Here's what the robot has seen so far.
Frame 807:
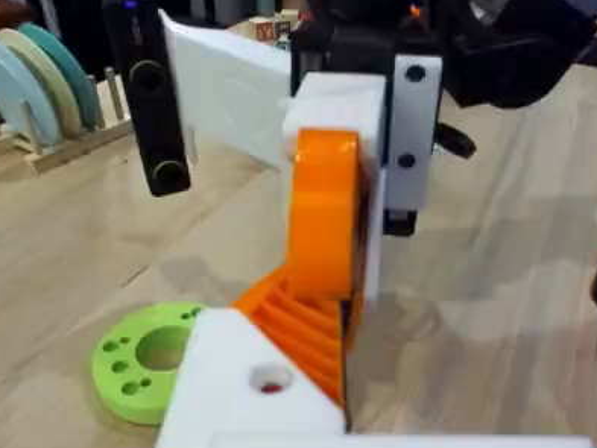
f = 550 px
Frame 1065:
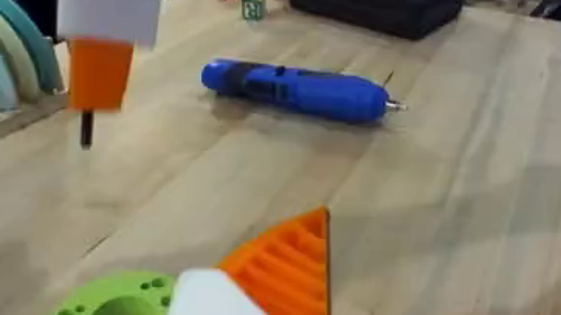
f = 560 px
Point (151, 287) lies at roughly 36.6cm from the camera.
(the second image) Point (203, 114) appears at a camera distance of 61.3cm.
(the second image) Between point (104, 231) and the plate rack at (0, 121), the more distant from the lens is the plate rack at (0, 121).
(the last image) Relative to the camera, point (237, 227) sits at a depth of 45.0cm.
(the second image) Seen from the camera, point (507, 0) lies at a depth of 158.9cm.
